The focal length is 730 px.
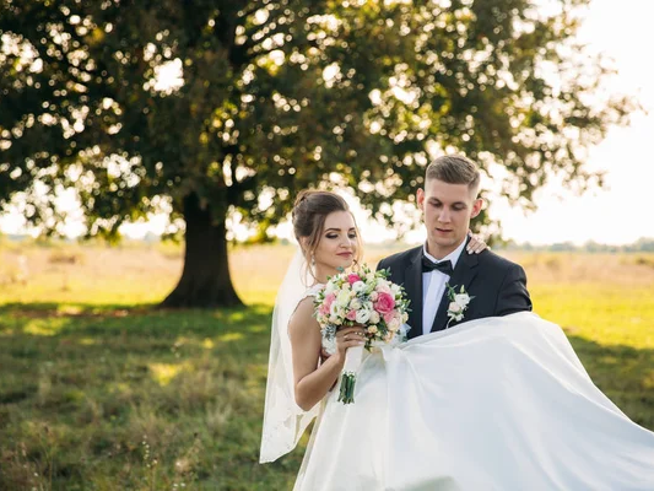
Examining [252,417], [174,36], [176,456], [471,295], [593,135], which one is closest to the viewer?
[471,295]

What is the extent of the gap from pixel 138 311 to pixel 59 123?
5124 mm

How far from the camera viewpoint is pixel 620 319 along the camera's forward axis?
65.1ft

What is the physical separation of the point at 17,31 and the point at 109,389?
34.2 feet

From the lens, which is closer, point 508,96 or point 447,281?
point 447,281

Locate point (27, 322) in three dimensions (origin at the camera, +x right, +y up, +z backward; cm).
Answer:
(-658, -169, -1599)

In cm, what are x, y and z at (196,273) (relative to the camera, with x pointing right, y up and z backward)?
(-357, -76, -1996)

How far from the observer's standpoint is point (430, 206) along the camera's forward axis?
404 centimetres

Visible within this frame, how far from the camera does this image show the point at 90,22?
57.2ft

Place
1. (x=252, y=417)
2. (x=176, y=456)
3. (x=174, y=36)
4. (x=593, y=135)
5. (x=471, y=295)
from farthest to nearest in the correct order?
(x=593, y=135) > (x=174, y=36) > (x=252, y=417) > (x=176, y=456) > (x=471, y=295)

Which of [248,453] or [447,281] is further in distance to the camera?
[248,453]

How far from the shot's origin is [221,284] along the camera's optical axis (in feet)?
65.6

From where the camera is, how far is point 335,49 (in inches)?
675

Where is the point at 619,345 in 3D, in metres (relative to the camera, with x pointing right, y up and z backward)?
(6.06, -2.08, -15.02)

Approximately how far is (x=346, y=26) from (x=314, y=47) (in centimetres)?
102

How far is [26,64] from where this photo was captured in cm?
1693

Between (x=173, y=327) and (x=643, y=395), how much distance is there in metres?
9.30

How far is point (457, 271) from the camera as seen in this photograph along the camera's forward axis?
4008 mm

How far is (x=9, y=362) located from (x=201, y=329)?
4.68 m

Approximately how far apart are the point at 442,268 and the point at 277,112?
1206 cm

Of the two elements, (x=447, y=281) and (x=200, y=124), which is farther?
(x=200, y=124)

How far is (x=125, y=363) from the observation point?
10909 millimetres

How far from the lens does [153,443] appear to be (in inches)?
272
